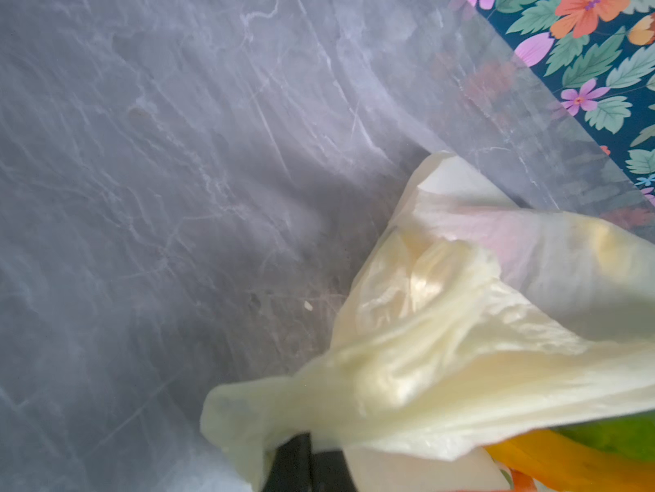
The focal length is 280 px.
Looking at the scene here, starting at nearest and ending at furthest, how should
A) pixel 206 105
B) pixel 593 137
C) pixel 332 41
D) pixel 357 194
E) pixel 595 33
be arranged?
pixel 206 105 < pixel 357 194 < pixel 332 41 < pixel 595 33 < pixel 593 137

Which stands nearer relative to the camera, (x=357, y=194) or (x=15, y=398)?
(x=15, y=398)

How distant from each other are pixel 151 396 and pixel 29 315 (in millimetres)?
52

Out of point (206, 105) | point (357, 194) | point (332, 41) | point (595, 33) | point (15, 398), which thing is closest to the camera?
point (15, 398)

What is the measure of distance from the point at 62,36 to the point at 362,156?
0.550ft

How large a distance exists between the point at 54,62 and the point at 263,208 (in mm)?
109

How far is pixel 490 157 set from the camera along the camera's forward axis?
0.942 feet

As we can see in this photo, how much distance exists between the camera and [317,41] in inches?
7.89

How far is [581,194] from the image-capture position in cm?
38.5

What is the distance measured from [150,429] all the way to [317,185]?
13.8cm

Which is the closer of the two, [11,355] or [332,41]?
[11,355]

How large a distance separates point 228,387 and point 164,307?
1.72 inches

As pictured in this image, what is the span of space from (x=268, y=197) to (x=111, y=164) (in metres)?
0.073

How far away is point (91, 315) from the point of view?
4.08 inches

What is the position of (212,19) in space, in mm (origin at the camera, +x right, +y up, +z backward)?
(-69, 126, -160)

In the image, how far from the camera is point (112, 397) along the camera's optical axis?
10.2 cm

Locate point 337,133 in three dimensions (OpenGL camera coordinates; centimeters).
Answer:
(0.6, 7.2, -19.0)

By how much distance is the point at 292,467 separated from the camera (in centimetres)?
6.3

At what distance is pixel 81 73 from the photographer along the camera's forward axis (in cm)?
12.0

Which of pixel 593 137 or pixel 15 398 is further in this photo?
pixel 593 137

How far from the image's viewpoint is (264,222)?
14.9cm

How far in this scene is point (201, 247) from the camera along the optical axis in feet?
0.426

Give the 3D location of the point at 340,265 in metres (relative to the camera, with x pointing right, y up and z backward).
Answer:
(0.007, -0.011, -0.167)
